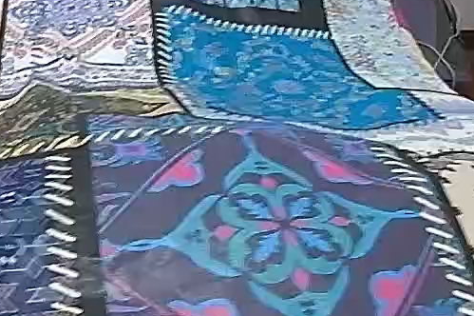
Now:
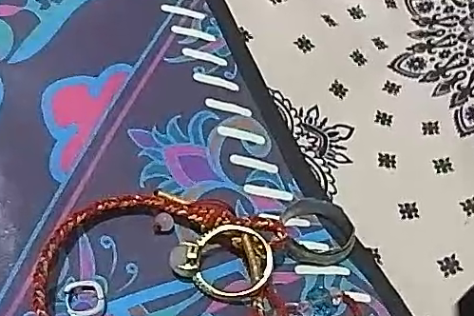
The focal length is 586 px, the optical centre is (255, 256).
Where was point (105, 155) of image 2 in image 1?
out of view
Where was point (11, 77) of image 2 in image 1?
[352, 267]
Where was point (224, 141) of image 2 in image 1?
out of view
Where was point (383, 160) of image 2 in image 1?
out of view
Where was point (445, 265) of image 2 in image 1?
out of view
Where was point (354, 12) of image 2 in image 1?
out of view
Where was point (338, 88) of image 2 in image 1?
out of view
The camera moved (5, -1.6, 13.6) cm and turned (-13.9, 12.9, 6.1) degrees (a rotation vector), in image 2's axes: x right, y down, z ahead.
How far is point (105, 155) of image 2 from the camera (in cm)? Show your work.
Same point in image 1: out of view, so can't triangulate
Estimated depth ≈ 15.8 cm
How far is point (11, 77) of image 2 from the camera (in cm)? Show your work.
Same point in image 1: (352, 267)
Lens distortion: too large to triangulate
Estimated depth ≈ 15.4 cm
